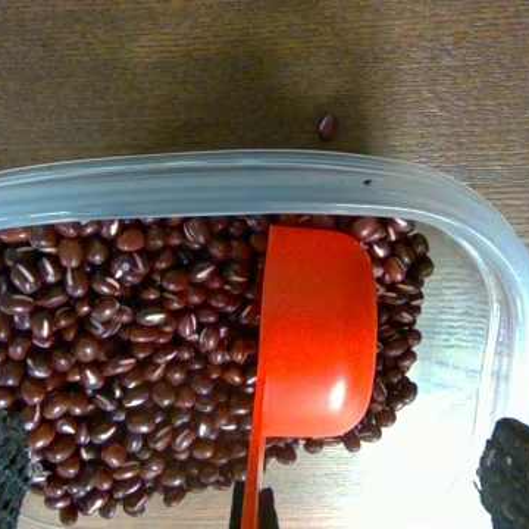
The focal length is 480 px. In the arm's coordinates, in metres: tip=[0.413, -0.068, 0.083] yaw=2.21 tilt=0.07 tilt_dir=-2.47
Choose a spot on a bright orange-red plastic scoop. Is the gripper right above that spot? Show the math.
Bright orange-red plastic scoop: at (309, 338)
Where the gripper would land: (261, 379)
Offset right in the image ~ 0.012 m
Offset up in the image ~ 0.009 m
Image right, in the arm's axes = (cos(yaw), sin(yaw)) = (cos(2.21), sin(2.21)) = (-0.597, 0.803)
Image up, in the arm's axes = (-sin(yaw), cos(yaw)) = (-0.803, -0.597)
Move = offset right * image right + offset up * image up = 0.012 * (-0.597, 0.803) + 0.009 * (-0.803, -0.597) = (-0.014, 0.004) m
Goal = tip + move = (0.413, -0.068) + (-0.014, 0.004) = (0.399, -0.064) m
Distance to move = sqrt((-0.014)**2 + 0.004**2) = 0.015 m
Lined up (within 0.02 m)? 0.015 < 0.02, so yes
